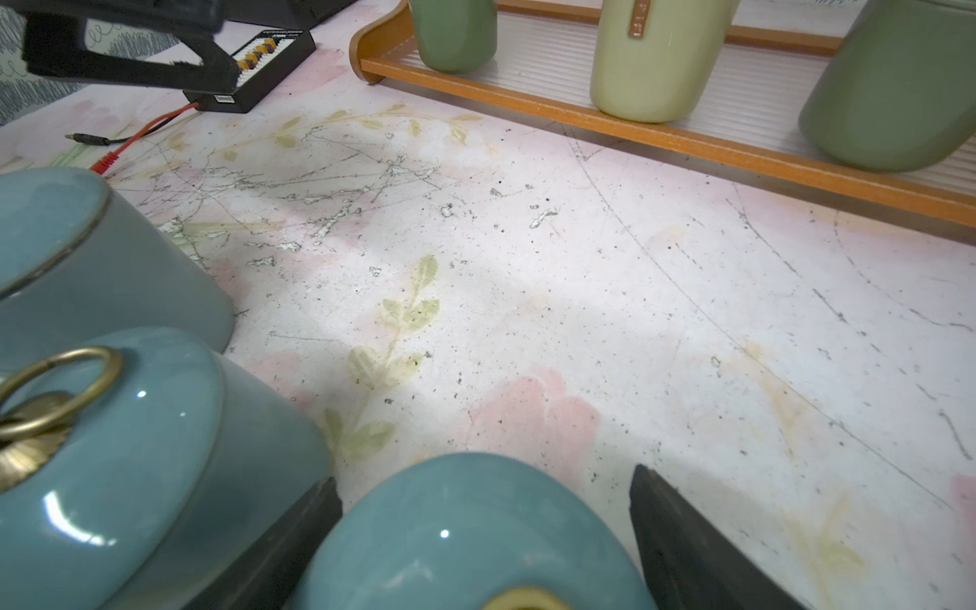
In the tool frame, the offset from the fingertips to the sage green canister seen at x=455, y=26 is 2.5 cm to the left, 14.8 cm up and 27.9 cm forward.
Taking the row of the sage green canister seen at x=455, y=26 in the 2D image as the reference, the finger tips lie below it.
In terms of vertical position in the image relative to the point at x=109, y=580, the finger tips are further up.
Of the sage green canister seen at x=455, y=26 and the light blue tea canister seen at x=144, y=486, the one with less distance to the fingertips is the light blue tea canister.
